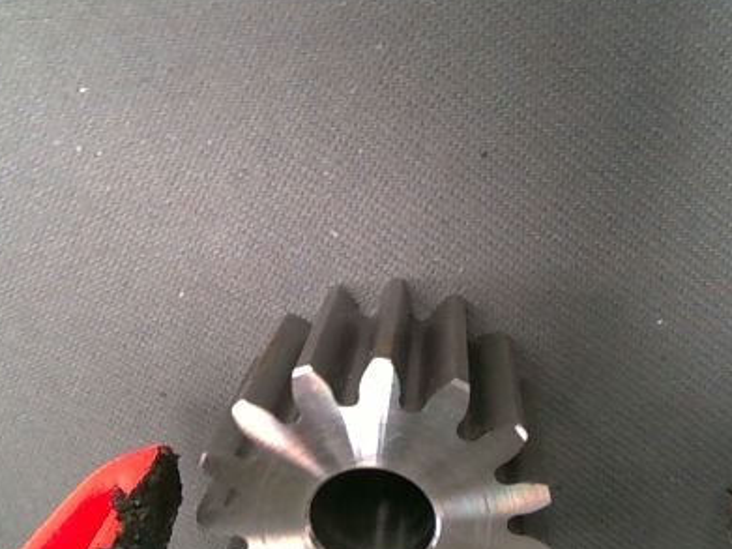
### How far away from the viewer does the spot at [671, 527] sit?
Approximately 0.105 m.

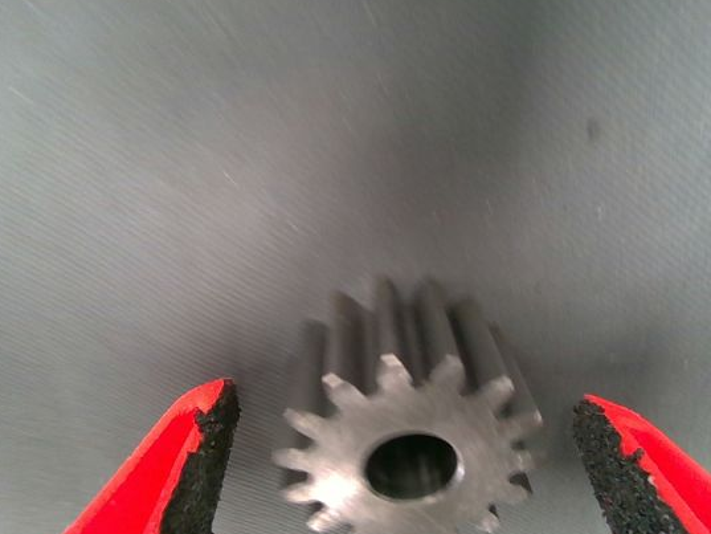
### How far away from the viewer does the spot at [385, 502] sit?
Approximately 0.080 m.

